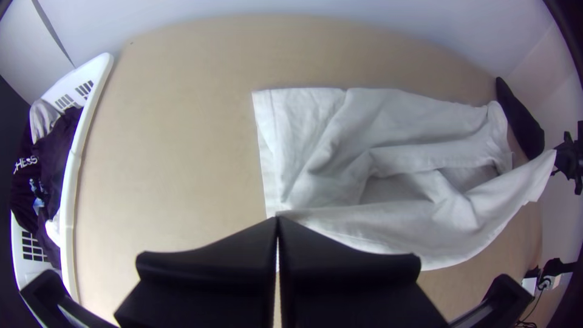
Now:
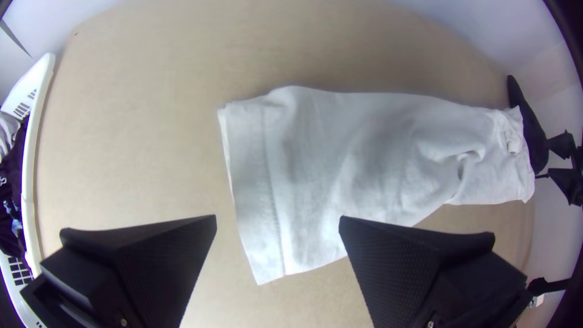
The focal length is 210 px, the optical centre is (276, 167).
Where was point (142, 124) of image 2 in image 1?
[197, 101]
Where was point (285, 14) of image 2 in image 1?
[294, 39]
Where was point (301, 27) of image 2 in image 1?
[306, 47]
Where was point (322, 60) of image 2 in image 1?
[320, 67]
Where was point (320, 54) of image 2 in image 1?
[319, 64]
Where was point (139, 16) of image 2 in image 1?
[190, 36]
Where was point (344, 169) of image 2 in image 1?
[333, 120]
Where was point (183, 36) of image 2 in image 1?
[226, 51]
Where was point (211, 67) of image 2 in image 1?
[246, 70]
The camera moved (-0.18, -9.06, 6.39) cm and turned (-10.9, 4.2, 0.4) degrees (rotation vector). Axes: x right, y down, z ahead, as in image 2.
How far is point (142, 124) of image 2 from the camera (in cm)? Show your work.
Same point in image 1: (197, 101)
Lens distortion: too large to triangulate
Estimated depth ≈ 15.4 cm
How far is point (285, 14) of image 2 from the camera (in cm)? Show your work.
Same point in image 1: (294, 39)
Lens distortion: too large to triangulate
Estimated depth ≈ 18.8 cm
